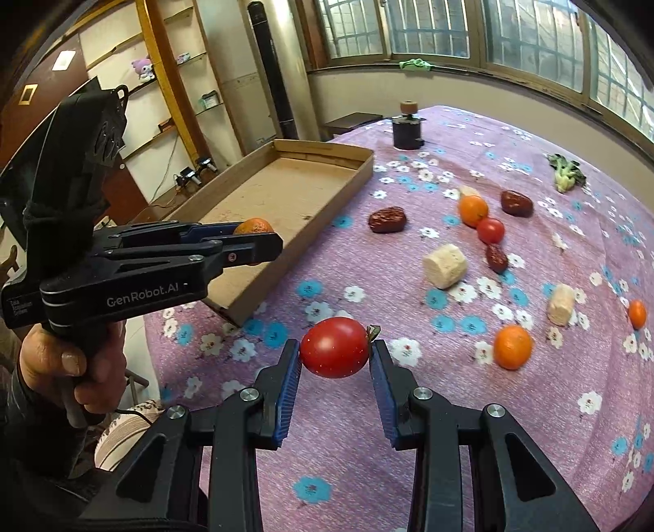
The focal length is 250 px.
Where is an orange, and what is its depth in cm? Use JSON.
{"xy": [511, 348], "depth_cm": 14.5}
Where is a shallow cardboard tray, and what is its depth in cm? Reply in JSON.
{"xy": [296, 185], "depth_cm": 35.6}
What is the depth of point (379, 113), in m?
1.459
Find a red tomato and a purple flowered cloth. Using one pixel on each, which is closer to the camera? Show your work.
Red tomato: pixel (334, 346), depth ≈ 10.5 cm
Purple flowered cloth: pixel (346, 457), depth ≈ 14.0 cm
Comparison: 10.5 < 14.0
Closer to the camera: red tomato
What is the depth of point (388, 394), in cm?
7.9
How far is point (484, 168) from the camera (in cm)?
33.7
